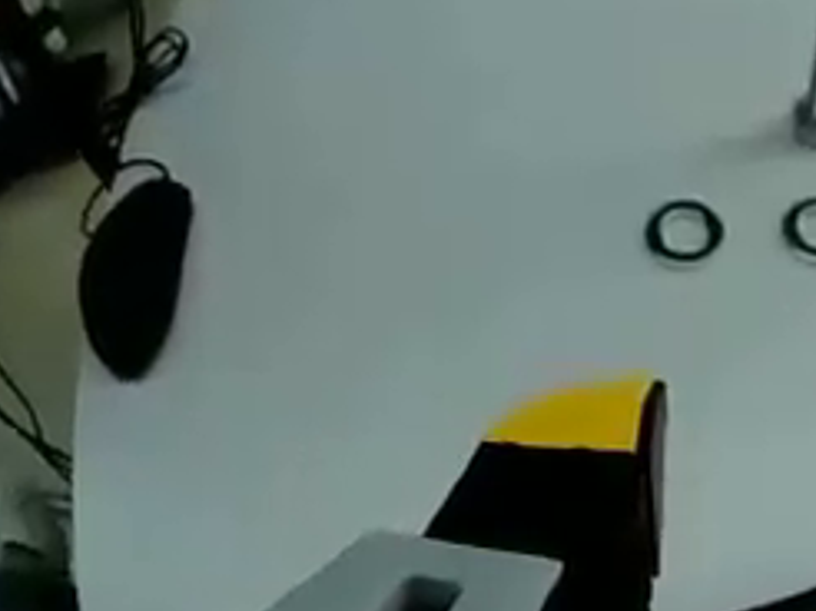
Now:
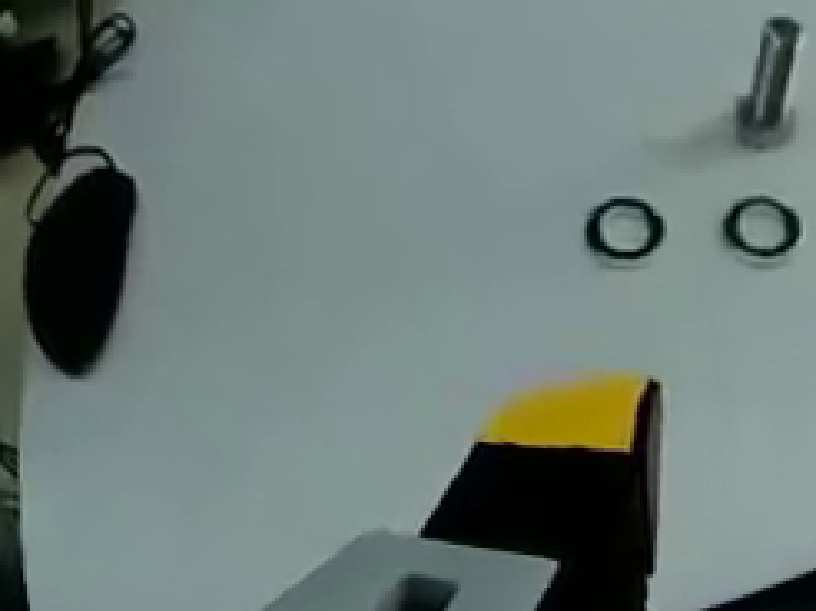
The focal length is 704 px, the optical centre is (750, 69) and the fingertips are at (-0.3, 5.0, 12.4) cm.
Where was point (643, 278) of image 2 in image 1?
[703, 279]
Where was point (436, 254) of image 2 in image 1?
[493, 258]
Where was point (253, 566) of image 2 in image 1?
[302, 565]
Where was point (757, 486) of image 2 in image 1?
[796, 486]
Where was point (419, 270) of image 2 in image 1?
[476, 275]
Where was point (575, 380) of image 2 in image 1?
[592, 380]
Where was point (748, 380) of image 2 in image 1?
[805, 380]
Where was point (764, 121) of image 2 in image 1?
out of view
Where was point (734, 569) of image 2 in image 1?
[781, 569]
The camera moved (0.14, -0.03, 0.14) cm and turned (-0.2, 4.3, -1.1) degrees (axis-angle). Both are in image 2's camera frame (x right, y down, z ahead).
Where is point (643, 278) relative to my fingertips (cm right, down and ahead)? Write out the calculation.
Same point in image 1: (703, 279)
Lens distortion: small
Corrected for the turn = (703, 279) rotated by (0.2, -4.3, 1.1) degrees = (646, 277)
Parallax in x = 646 - 643 = 3 px, too small to triangulate
Estimated depth ≈ 29.1 cm
Right of the camera ≈ -4.6 cm
Down from the camera ≈ 9.0 cm
From the fingertips = (right, down, depth) - fingertips = (-4.6, 9.0, 29.1) - (-0.3, 5.0, 12.4) = (-4.3, 4.0, 16.7) cm
Would closing now pinch that exact spot? no
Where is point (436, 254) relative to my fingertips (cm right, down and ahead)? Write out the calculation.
Same point in image 1: (493, 258)
Lens distortion: too large to triangulate
Estimated depth ≈ 28.3 cm
Right of the camera ≈ -14.0 cm
Down from the camera ≈ 8.2 cm
From the fingertips = (right, down, depth) - fingertips = (-14.0, 8.2, 28.3) - (-0.3, 5.0, 12.4) = (-13.7, 3.2, 15.9) cm
Would closing now pinch that exact spot? no
